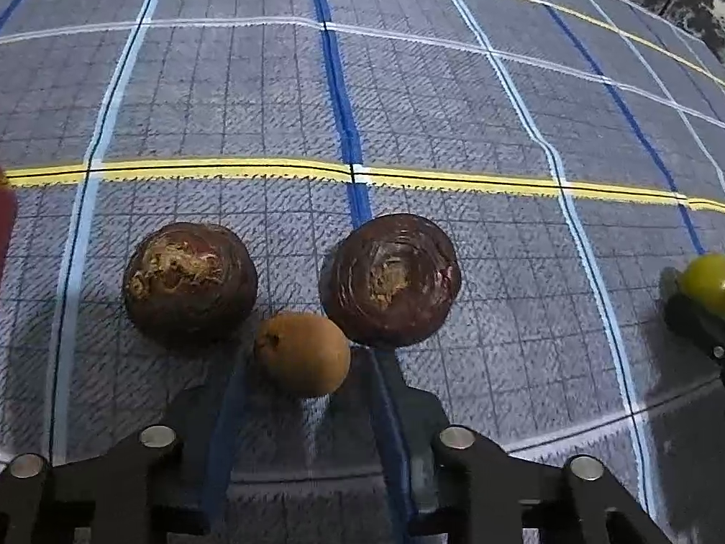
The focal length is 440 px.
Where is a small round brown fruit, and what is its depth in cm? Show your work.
Position in the image: (388, 288)
Edge pixels: (349, 235), (438, 328)
Apparent size = √((438 − 349)² + (328 − 235)²) = 129 px
True size ≈ 3.8 cm
Distance from the camera = focal length × true size ÷ apparent size = 440 × 3.8 ÷ 129 = 13.0 cm
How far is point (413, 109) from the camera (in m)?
0.20
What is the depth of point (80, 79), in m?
0.18
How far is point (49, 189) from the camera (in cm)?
15.1
